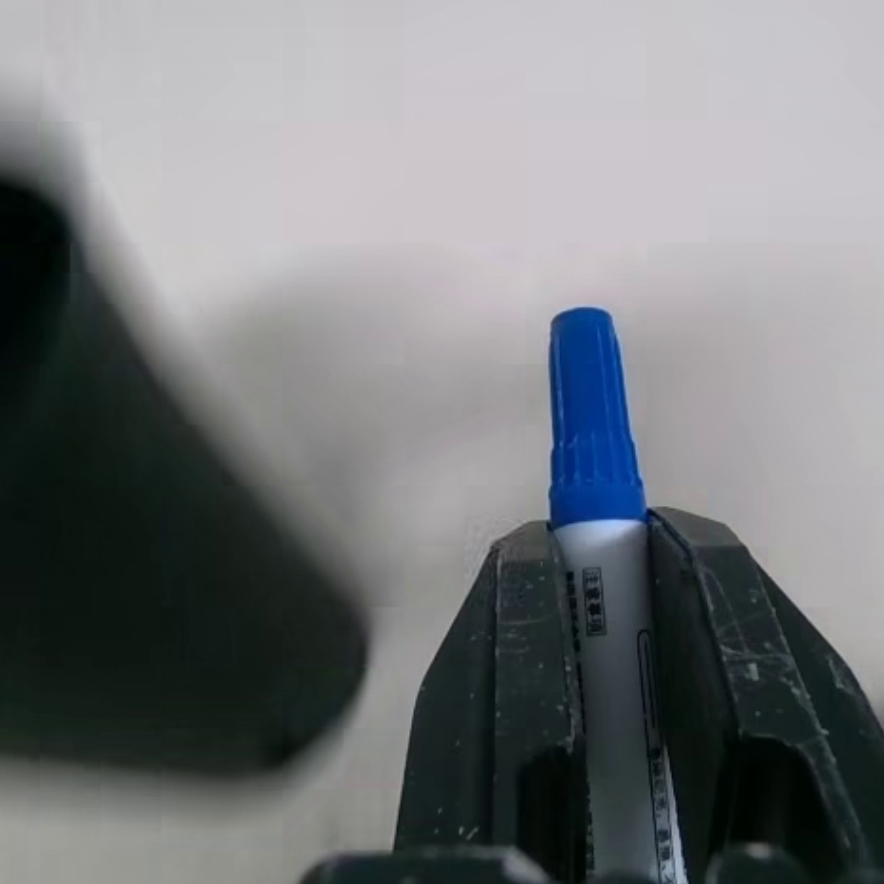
The blue cap located at (592, 418) — how wide is it in reality? Report lengths in cm.
1.0 centimetres
Along the viewing direction, how far away is the blue cap located at (592, 418)?
Options: 6.9 centimetres | 10.3 centimetres | 4.6 centimetres
10.3 centimetres
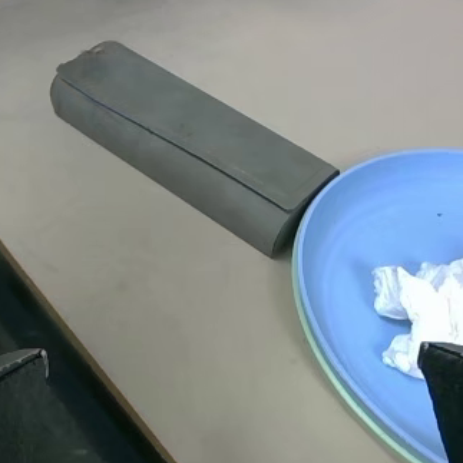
The grey rectangular hard case located at (188, 141) — how wide is it in reality?
Options: 5.4 centimetres | 3.5 centimetres
5.4 centimetres
Along the viewing direction, how far away is the grey rectangular hard case located at (188, 141)?
Options: 58.4 centimetres | 27.3 centimetres | 39.9 centimetres | 85.5 centimetres
27.3 centimetres
